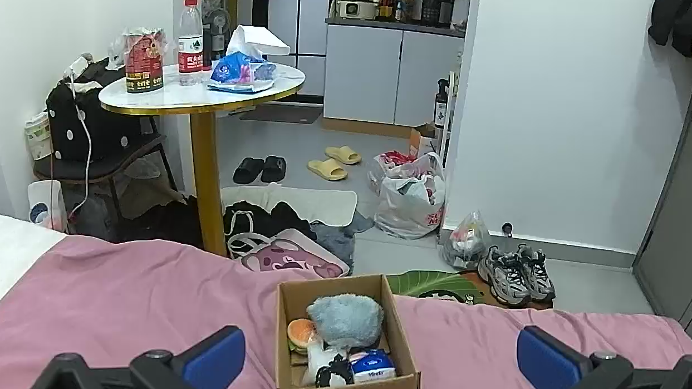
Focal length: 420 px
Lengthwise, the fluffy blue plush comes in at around 9.6 centimetres.
